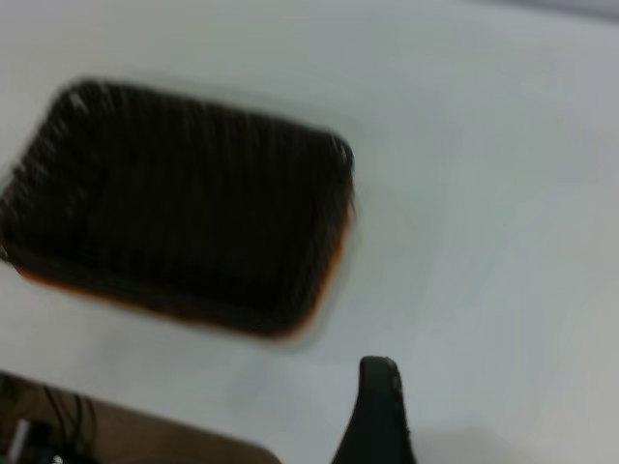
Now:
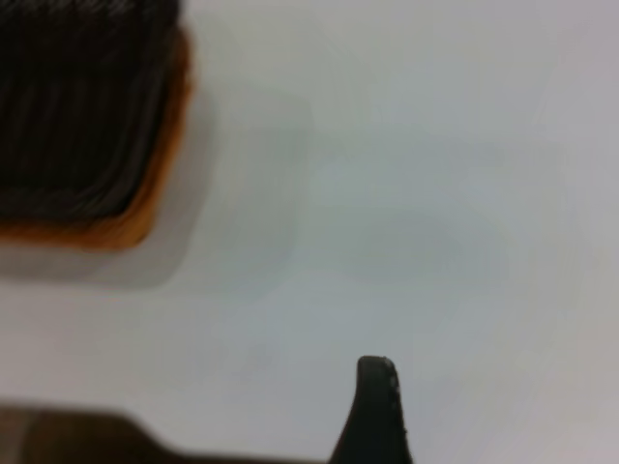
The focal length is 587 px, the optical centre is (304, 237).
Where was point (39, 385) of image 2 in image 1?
[202, 420]
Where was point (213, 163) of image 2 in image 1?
[352, 259]
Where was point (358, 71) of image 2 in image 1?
[489, 191]
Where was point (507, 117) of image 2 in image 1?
[618, 256]
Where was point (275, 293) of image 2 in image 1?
hidden
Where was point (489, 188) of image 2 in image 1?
[589, 321]
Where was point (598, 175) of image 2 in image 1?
out of view
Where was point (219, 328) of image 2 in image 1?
[340, 402]
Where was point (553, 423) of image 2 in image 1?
out of view
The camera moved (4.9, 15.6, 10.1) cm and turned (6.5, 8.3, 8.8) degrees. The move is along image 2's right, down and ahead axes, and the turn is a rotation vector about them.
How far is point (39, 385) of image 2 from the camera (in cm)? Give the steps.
In image 1: (202, 420)
Lens distortion: small
Without the rotation = (202, 420) rotated by (-6.5, -8.3, -8.8) degrees = (142, 525)
Parallax in y = 525 − 385 = 140 px
Pixels from centre = 525 − 237 = 288 px
Depth = (focal length × move down − pixels from centre × move ahead) ÷ parallax = (587 × 15.6 − 288 × 10.1) ÷ 140 = (9157.2 − 2908.8) ÷ 140 = 6248.4 ÷ 140 = 44.6 cm
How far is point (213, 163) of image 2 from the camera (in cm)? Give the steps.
In image 1: (352, 259)
Lens distortion: small
Without the rotation = (352, 259) rotated by (-6.5, -8.3, -8.8) degrees = (275, 325)
Parallax in y = 325 − 163 = 162 px
Pixels from centre = 325 − 237 = 88 px
Depth = (focal length × move down − pixels from centre × move ahead) ÷ parallax = (587 × 15.6 − 88 × 10.1) ÷ 162 = (9157.2 − 888.8) ÷ 162 = 8268.4 ÷ 162 = 51.0 cm
